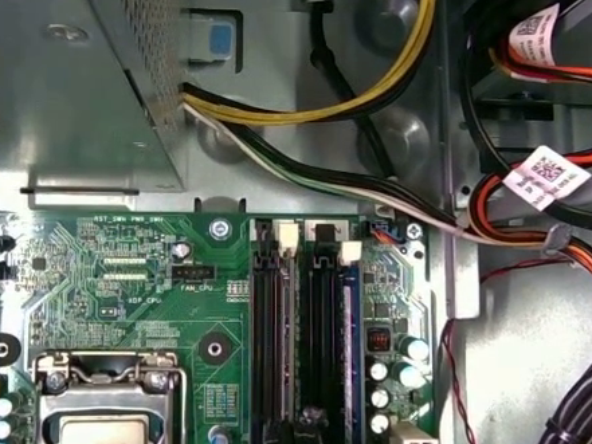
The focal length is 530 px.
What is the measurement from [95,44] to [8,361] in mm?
150

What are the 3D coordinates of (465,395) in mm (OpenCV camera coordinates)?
(67, 69, 214)

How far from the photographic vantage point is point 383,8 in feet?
0.73

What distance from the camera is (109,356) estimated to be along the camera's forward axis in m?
0.18

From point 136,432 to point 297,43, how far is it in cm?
16.0

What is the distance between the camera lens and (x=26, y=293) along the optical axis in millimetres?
184

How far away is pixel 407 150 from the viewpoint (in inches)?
8.61

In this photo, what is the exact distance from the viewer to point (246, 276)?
0.638 ft

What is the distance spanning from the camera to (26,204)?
19.1 centimetres

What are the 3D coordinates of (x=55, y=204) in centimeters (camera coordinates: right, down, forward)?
(-8.9, -0.6, 19.1)

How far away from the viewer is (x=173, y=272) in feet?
0.63

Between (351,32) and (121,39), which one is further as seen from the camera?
(351,32)

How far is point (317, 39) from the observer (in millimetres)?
217

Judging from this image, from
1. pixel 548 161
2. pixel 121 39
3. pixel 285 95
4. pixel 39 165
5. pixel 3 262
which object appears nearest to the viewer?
pixel 121 39

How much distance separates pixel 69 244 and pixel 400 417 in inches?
5.26

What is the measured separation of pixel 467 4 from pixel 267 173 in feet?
0.35

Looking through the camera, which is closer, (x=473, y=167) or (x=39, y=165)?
(x=39, y=165)

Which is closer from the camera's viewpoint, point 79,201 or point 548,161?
point 548,161

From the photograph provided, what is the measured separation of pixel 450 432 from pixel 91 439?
5.23 inches

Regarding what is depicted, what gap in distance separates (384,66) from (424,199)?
57 mm

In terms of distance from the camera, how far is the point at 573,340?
22.7cm

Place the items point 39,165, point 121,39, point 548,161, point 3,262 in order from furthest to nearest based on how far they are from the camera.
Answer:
1. point 3,262
2. point 39,165
3. point 548,161
4. point 121,39

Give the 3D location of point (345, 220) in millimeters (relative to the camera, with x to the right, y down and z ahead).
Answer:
(18, -1, 202)
